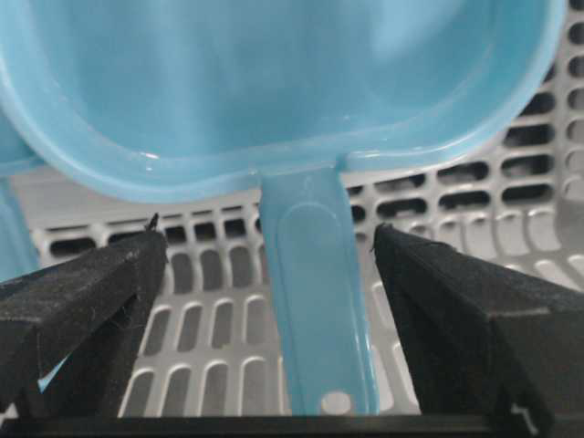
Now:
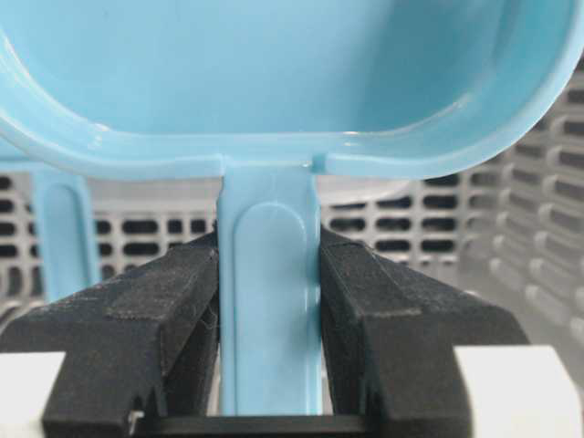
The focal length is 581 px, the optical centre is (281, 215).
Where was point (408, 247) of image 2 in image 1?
[485, 201]
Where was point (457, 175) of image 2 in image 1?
[551, 95]
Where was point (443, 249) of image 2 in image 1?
[533, 196]
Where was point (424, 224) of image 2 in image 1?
[507, 168]
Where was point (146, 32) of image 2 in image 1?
out of view
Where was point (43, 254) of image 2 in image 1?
out of view
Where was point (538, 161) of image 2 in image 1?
out of view
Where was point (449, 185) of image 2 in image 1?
[538, 113]
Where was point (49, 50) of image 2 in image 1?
out of view
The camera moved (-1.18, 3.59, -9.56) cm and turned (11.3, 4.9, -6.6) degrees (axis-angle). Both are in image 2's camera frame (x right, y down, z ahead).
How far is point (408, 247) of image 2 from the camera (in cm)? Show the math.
In image 1: (485, 201)
Lens distortion: small
Without the rotation = (485, 201) rotated by (-11.3, -4.9, 6.6) degrees = (428, 336)
Parallax in y = 336 − 247 = 89 px
Pixels from centre = 336 − 215 = 121 px
Depth = (focal length × move down − pixels from centre × move ahead) ÷ parallax = (581 × 3.59 − 121 × (-9.56)) ÷ 89 = (2085.79 − (-1156.76)) ÷ 89 = 3242.55 ÷ 89 = 36.4 cm
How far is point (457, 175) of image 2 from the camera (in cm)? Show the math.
In image 1: (551, 95)
Lens distortion: small
Without the rotation = (551, 95) rotated by (-11.3, -4.9, 6.6) degrees = (494, 240)
Parallax in y = 240 − 175 = 65 px
Pixels from centre = 240 − 215 = 25 px
Depth = (focal length × move down − pixels from centre × move ahead) ÷ parallax = (581 × 3.59 − 25 × (-9.56)) ÷ 65 = (2085.79 − (-239)) ÷ 65 = 2324.79 ÷ 65 = 35.8 cm
